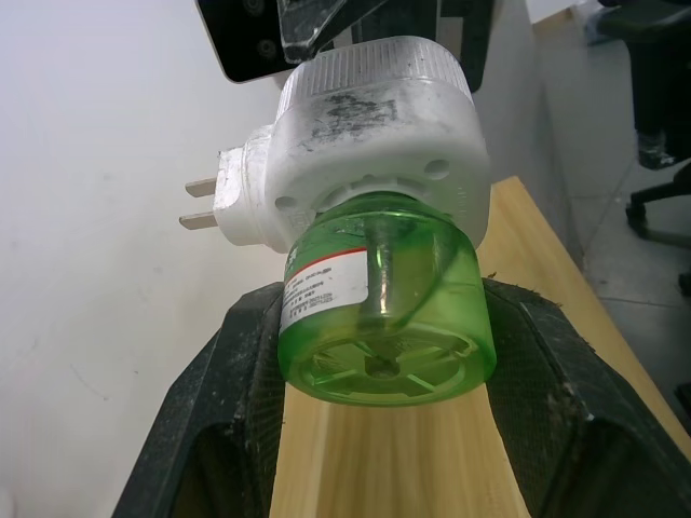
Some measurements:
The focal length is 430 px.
Not the length, the width: how wide is the small green liquid bottle in centimetres? Return JSON.

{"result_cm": 3.6}

How far from the camera would you say the small green liquid bottle is in centimetres? Return JSON.

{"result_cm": 6.7}

